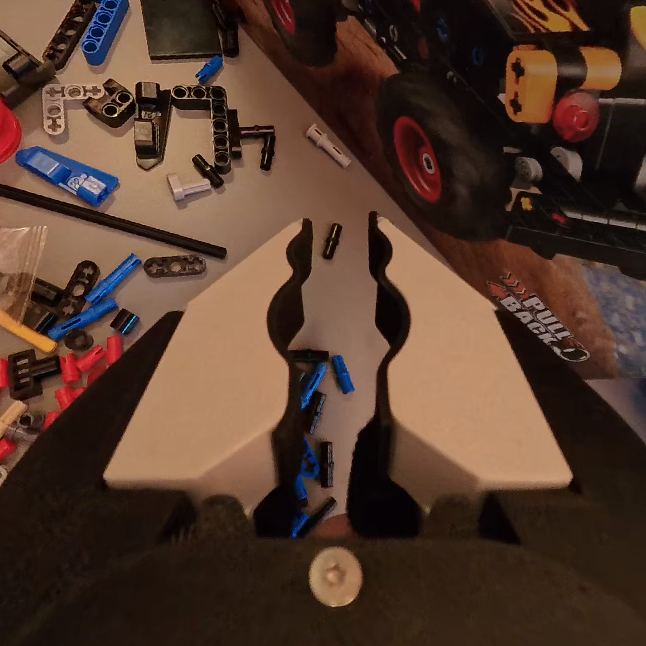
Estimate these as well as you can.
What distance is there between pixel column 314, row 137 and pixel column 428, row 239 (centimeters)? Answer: 7.1 centimeters
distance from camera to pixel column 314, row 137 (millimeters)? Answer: 197 millimeters
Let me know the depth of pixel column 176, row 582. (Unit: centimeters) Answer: 5.4 centimeters
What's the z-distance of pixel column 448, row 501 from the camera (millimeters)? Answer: 63 millimeters
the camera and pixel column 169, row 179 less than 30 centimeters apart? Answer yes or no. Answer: yes
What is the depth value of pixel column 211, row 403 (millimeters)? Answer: 77 millimeters
